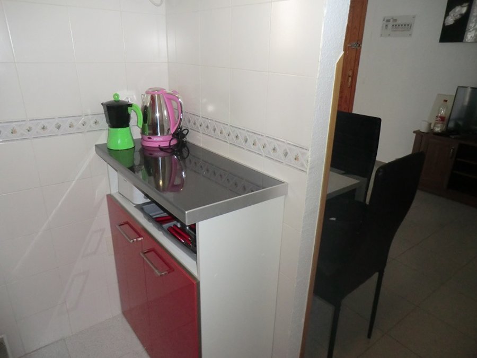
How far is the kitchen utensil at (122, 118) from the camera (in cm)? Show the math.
Edge pixels: (117, 93), (117, 150)
Physical span ≈ 24.3 cm
Span in the image = 150 − 93 = 57 px
Focal length ≈ 330 px
Distance from the camera = focal length × physical span / span in the image = 330 × 24.3 / 57 = 140.7 cm
